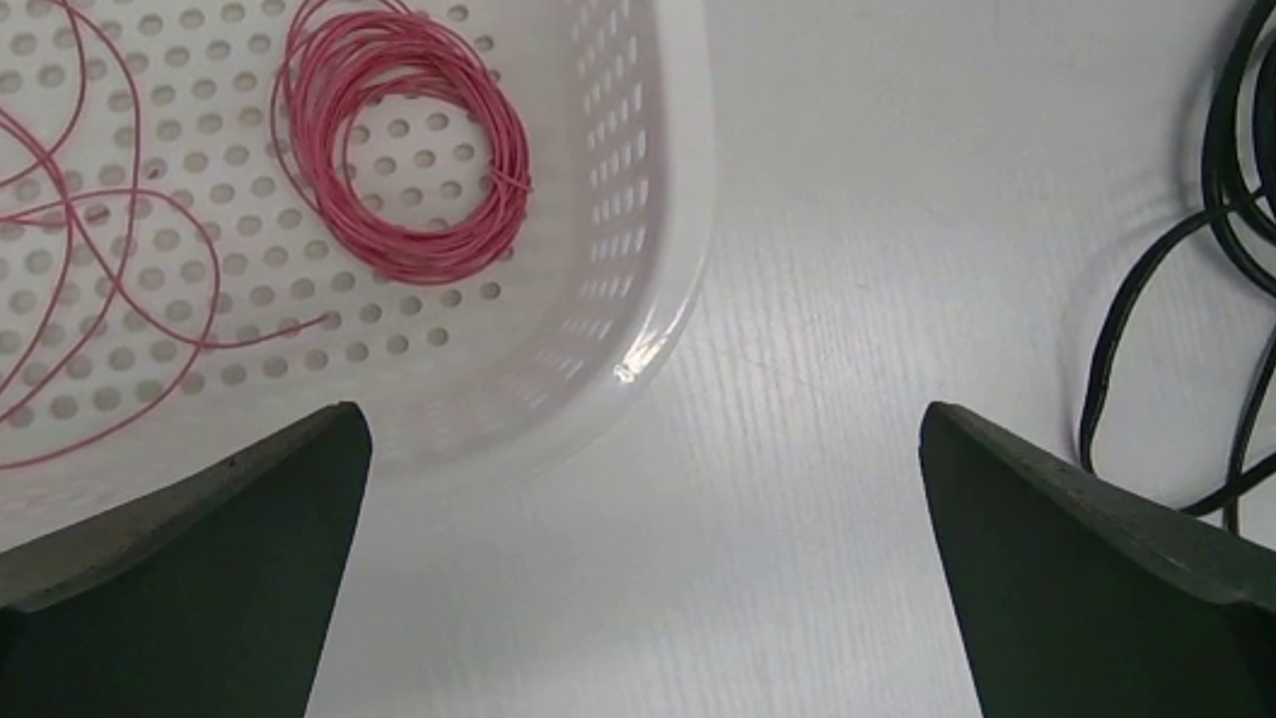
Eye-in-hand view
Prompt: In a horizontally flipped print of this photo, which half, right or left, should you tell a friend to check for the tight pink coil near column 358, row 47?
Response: right

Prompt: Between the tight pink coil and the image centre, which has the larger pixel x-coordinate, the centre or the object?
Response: the centre

